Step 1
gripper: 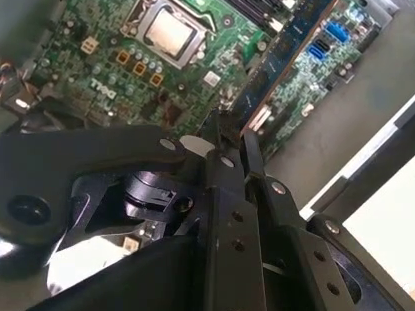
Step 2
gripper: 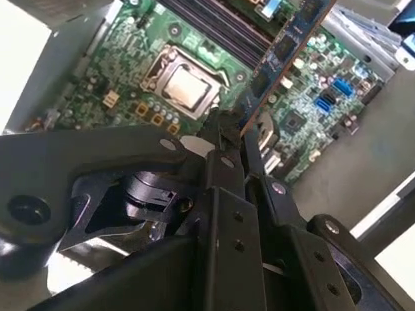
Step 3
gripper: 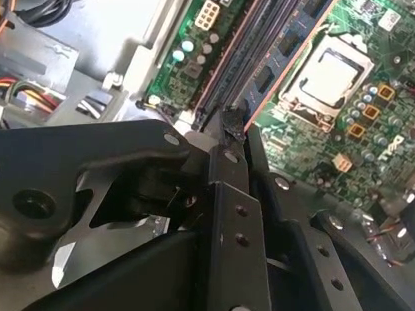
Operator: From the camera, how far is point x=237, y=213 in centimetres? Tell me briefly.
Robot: Looking through the camera, point x=237, y=213 is about 9.2 centimeters away.
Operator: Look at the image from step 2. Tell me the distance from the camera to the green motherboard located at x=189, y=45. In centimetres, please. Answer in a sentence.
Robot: The distance from the camera to the green motherboard located at x=189, y=45 is 37.0 centimeters.
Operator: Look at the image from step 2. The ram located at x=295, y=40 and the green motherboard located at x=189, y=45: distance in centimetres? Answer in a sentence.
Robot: The distance from the ram located at x=295, y=40 to the green motherboard located at x=189, y=45 is 23.2 centimeters.
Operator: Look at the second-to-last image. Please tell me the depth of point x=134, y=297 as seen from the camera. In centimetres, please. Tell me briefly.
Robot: The camera is separated from point x=134, y=297 by 6.8 centimeters.
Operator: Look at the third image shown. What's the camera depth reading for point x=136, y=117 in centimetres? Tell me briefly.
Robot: Looking through the camera, point x=136, y=117 is about 33.3 centimeters away.
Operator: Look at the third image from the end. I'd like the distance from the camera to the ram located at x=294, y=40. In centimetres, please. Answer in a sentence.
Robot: Along the camera's viewing axis, the ram located at x=294, y=40 is 15.8 centimeters out.
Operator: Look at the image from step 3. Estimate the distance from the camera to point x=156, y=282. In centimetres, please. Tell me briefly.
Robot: From the lens, point x=156, y=282 is about 7.2 centimeters away.
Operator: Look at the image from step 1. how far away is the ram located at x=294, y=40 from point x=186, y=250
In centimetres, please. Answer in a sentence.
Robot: The distance of point x=186, y=250 from the ram located at x=294, y=40 is about 10.6 centimeters.
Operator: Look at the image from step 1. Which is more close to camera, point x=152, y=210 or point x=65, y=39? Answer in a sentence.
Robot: Looking at point x=152, y=210 and point x=65, y=39, the camera sits closer to point x=152, y=210.
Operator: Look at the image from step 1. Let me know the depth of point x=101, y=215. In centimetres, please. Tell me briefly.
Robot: From the lens, point x=101, y=215 is about 9.9 centimeters away.
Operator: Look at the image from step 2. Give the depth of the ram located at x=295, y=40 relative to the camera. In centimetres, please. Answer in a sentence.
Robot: The distance from the camera to the ram located at x=295, y=40 is 15.1 centimeters.
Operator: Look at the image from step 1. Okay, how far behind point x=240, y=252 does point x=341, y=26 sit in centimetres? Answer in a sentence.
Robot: The camera's distance to point x=341, y=26 is greater than its distance to point x=240, y=252 by 27.3 centimeters.
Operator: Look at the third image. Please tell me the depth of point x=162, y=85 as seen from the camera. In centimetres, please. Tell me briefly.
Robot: The distance from the camera to point x=162, y=85 is 31.0 centimeters.
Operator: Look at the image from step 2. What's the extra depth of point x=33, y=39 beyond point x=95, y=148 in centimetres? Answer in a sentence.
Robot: The front-to-back separation from point x=95, y=148 back to point x=33, y=39 is 13.7 centimeters.
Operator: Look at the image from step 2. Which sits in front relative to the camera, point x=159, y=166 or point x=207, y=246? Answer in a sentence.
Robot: Of point x=207, y=246 and point x=159, y=166, the one nearer the lens is point x=207, y=246.
